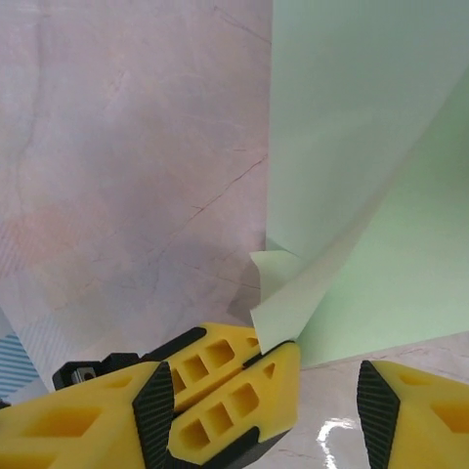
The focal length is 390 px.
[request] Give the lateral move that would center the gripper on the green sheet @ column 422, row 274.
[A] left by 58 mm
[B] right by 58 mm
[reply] [B]
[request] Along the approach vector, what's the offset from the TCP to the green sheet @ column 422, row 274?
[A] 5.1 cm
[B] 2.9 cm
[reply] [A]
